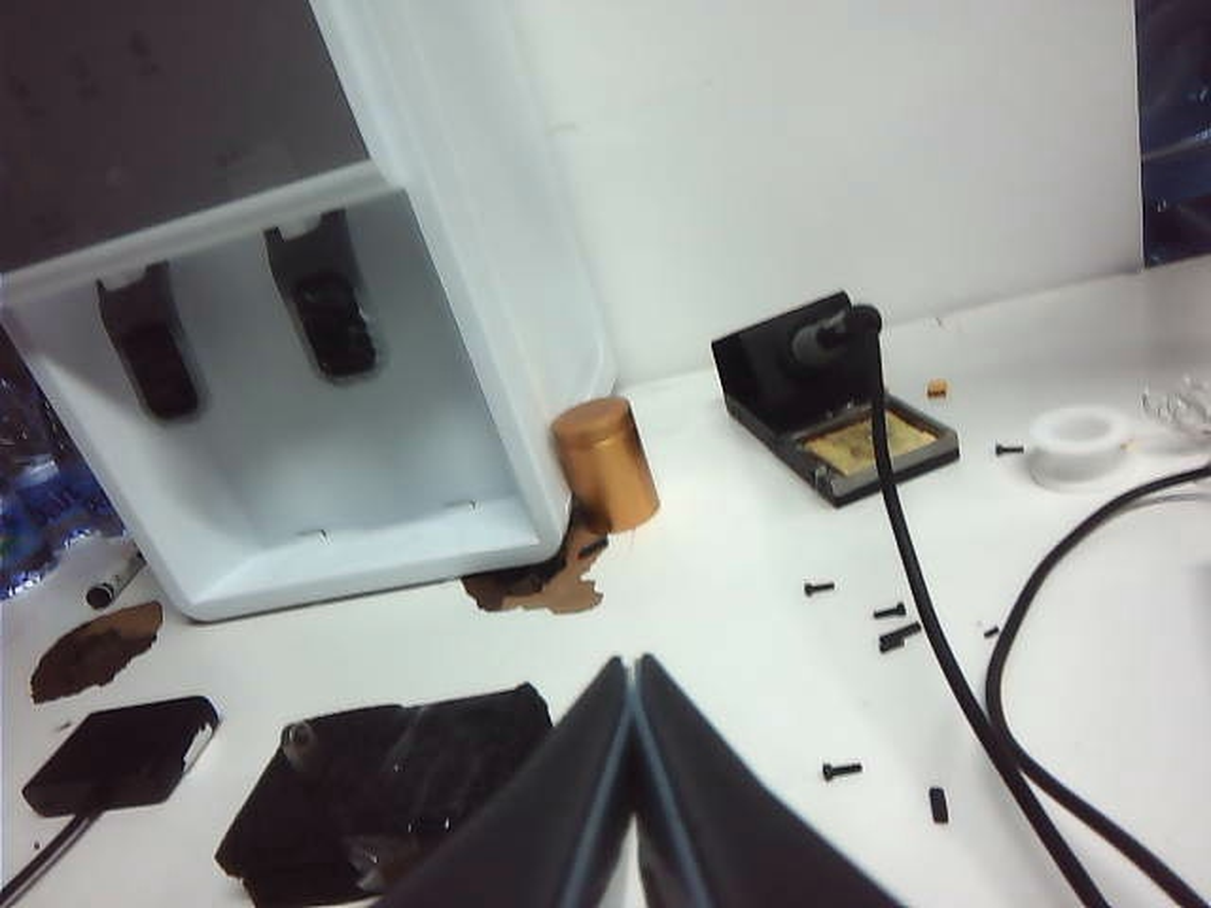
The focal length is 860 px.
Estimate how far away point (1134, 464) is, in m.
0.401
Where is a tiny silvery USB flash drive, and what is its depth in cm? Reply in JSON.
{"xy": [296, 736], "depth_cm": 34.5}
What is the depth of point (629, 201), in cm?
60.4
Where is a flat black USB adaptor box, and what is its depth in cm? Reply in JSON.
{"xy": [116, 751], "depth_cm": 39.4}
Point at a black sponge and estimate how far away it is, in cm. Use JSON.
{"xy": [388, 776], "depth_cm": 31.2}
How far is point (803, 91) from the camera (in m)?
0.563
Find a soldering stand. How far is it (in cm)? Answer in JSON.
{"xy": [833, 400], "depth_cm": 49.4}
